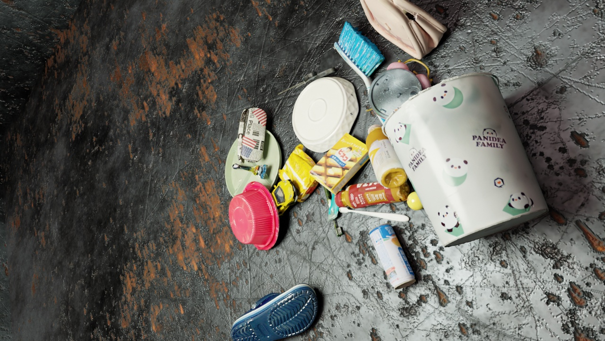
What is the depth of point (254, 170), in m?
1.25
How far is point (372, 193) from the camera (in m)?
0.97
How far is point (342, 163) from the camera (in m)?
1.03
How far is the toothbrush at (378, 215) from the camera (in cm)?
100.8
